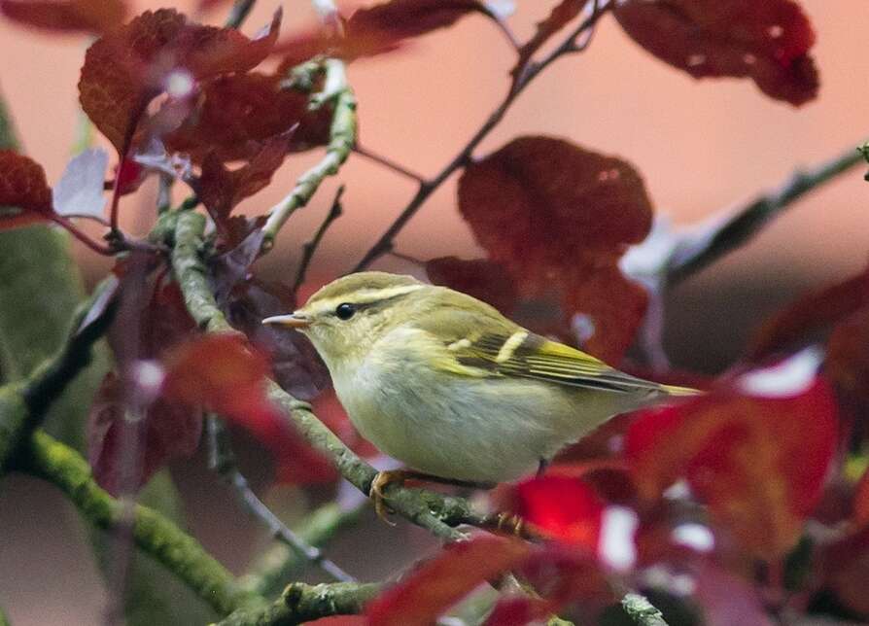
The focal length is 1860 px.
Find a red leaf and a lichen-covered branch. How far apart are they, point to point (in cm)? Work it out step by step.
Red leaf: pixel (564, 228), depth ≈ 38.6 cm
Lichen-covered branch: pixel (300, 410), depth ≈ 35.4 cm
Offset in the image plane ≈ 6.4 cm
Depth offset = 38.6 - 35.4 = 3.2 cm
Straight-line distance = √(offset in the image plane² + depth offset²) = √(6.4² + 3.2²) = 7.2 cm
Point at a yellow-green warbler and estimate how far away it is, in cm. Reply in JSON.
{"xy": [456, 380], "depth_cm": 44.0}
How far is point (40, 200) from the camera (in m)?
0.342
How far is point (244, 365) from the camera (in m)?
0.304
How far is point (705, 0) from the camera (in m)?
0.366
